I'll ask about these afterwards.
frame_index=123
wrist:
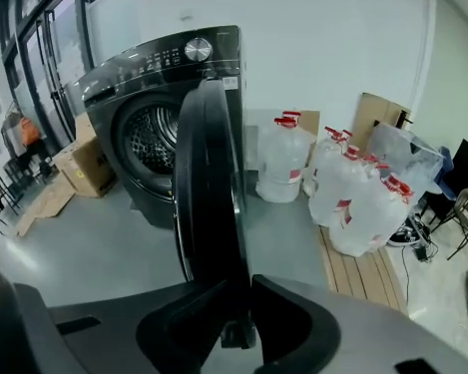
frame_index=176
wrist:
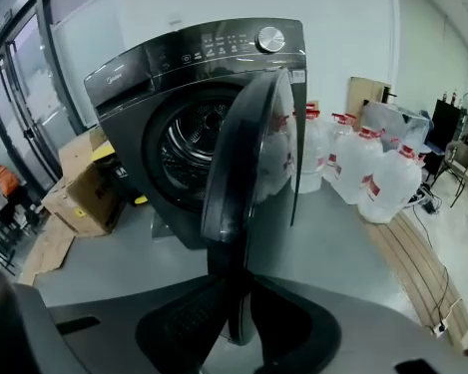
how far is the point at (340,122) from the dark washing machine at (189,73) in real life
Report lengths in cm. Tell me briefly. ~103.6 cm
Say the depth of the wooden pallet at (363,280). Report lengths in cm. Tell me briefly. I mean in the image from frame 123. About 55.3 cm from the camera.
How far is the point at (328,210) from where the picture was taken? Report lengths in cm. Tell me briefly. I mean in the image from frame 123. About 77.6 cm from the camera.
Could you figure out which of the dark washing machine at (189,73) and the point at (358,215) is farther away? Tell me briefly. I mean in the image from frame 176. I'd go with the point at (358,215).
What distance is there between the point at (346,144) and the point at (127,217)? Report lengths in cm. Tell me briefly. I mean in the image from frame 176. About 163.8 cm, straight-line.
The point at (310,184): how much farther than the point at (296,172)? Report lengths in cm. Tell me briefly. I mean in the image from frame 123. About 15.9 cm.
